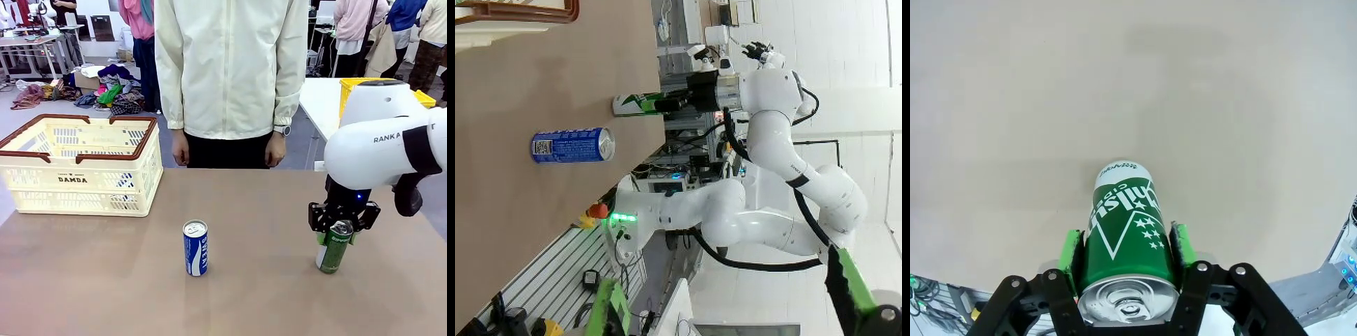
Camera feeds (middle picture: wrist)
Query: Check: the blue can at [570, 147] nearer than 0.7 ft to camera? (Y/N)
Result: N
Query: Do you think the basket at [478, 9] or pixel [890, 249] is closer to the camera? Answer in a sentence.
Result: The basket at [478, 9] is the nearer one.
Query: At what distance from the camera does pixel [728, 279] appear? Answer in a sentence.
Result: The camera is 13.6 ft from pixel [728, 279].
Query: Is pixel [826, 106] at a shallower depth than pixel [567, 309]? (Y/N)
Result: N
